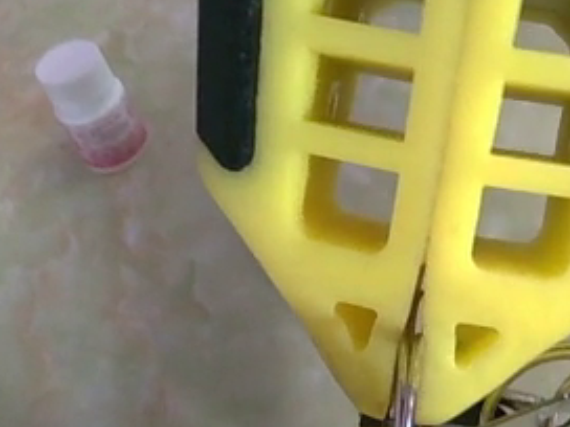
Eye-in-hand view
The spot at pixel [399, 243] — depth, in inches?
3.4
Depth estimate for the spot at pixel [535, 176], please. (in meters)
0.079
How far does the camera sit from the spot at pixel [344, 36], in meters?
0.079
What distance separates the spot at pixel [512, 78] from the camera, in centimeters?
7.5
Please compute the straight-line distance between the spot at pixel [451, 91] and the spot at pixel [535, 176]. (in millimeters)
12
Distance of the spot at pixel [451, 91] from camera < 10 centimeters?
Yes.
